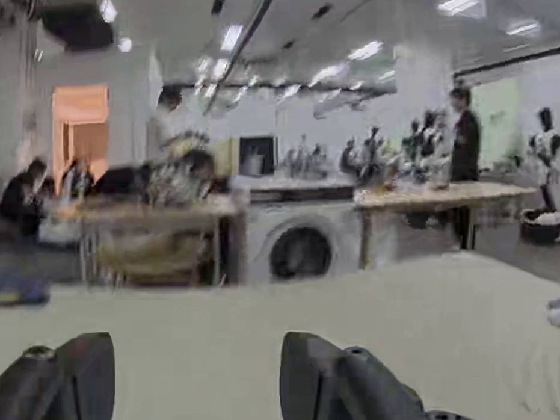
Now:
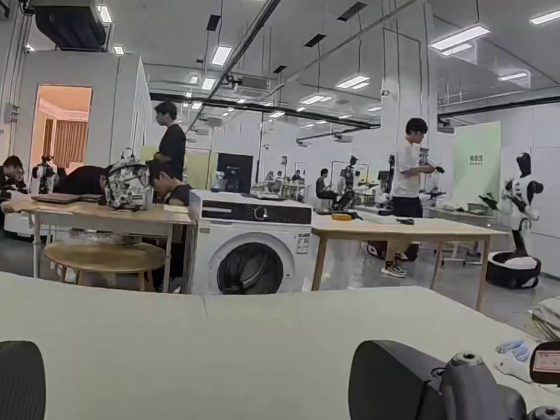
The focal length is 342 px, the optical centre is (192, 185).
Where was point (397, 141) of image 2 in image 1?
[416, 106]
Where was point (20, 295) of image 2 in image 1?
[88, 307]
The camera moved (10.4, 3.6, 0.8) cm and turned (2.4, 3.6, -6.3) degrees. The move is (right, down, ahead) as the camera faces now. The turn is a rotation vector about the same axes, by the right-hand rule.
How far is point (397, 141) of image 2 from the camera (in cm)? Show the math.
In image 1: (416, 106)
Lens distortion: too large to triangulate
Depth by eye ≈ 607.5 cm
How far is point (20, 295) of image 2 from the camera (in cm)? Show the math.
In image 1: (88, 307)
Lens distortion: too large to triangulate
Depth by eye ≈ 90.1 cm
